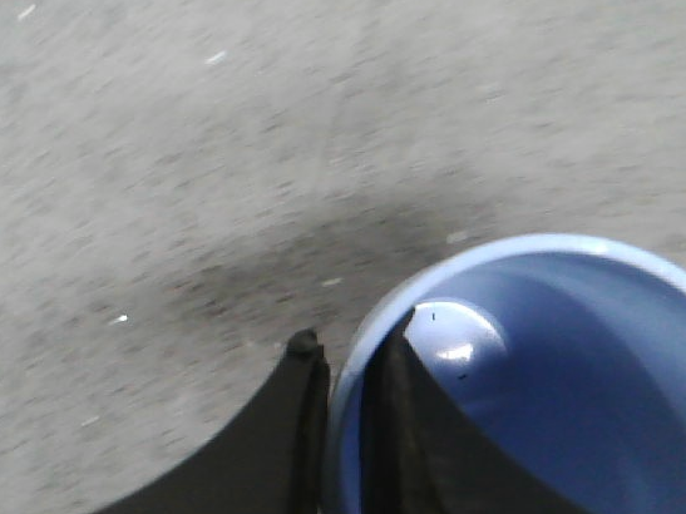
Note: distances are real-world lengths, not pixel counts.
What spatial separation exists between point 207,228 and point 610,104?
171 millimetres

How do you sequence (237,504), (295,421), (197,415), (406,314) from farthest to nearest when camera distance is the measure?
(197,415)
(406,314)
(295,421)
(237,504)

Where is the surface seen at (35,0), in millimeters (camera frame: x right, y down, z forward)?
(-122, -102, 247)

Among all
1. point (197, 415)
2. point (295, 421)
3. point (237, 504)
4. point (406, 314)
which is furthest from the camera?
point (197, 415)

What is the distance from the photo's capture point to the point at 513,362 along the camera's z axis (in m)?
0.18

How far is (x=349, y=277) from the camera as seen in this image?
238mm

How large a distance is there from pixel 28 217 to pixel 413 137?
5.95 inches

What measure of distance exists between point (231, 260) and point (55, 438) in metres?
0.09

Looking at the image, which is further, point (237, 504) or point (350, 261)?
point (350, 261)

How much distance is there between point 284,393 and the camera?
0.315ft

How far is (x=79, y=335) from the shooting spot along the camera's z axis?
0.759 feet

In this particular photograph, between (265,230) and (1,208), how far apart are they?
0.10 metres

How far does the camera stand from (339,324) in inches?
9.28

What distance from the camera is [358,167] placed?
0.24 meters

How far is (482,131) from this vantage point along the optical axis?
0.25 m

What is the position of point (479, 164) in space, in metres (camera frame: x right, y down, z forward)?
(0.055, -0.037, 0.246)

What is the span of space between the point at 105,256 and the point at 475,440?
0.19 m

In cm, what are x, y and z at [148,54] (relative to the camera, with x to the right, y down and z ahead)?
(-7.7, -8.1, 24.6)

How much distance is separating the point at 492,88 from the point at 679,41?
8.3 centimetres

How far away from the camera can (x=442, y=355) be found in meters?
0.19

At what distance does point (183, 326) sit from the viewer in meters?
0.23

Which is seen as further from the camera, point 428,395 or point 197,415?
point 197,415

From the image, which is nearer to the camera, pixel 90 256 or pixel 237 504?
pixel 237 504
